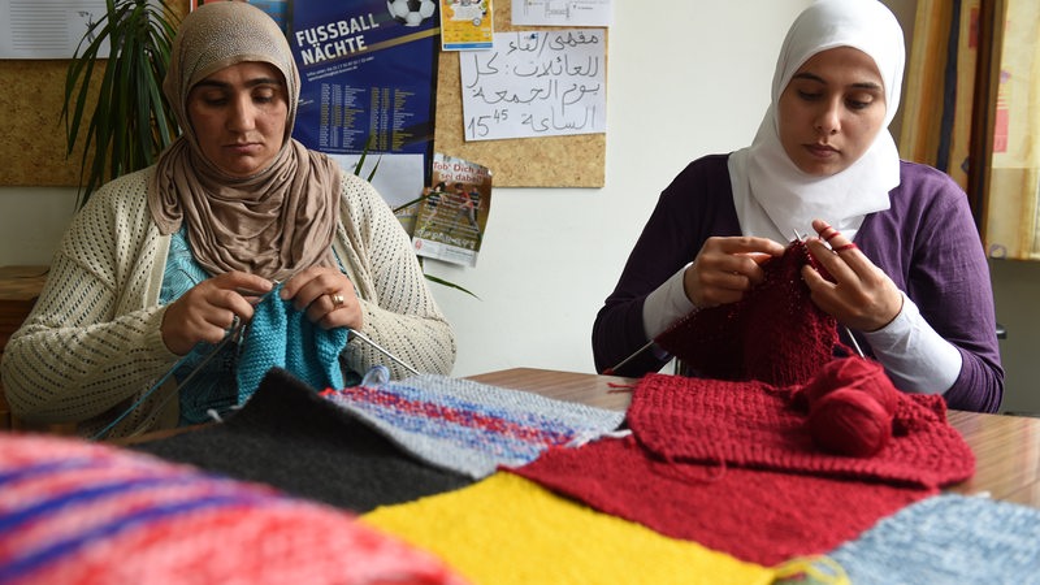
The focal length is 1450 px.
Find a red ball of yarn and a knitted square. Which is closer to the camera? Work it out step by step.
Red ball of yarn: pixel (852, 380), depth ≈ 146.5 cm
Knitted square: pixel (720, 499), depth ≈ 127.7 cm
Compare the depths: 127.7 < 146.5
Closer to the camera: knitted square
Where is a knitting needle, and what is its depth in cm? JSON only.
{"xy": [845, 326], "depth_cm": 181.7}
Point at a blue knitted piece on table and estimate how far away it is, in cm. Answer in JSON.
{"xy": [471, 421], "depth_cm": 148.7}
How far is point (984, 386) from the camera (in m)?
1.884
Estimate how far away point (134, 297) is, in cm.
215.8
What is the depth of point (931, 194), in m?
2.089
